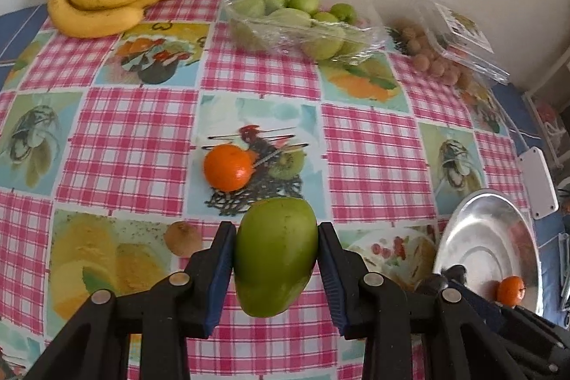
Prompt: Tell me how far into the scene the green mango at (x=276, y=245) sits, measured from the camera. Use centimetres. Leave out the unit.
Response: 9.9

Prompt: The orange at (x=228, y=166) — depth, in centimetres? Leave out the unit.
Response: 19.2

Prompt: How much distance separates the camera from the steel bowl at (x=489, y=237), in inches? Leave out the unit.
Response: 9.3

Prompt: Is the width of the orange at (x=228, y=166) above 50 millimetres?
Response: no

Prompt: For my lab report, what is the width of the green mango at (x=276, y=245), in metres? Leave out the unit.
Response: 0.034

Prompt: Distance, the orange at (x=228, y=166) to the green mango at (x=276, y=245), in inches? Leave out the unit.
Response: 4.0

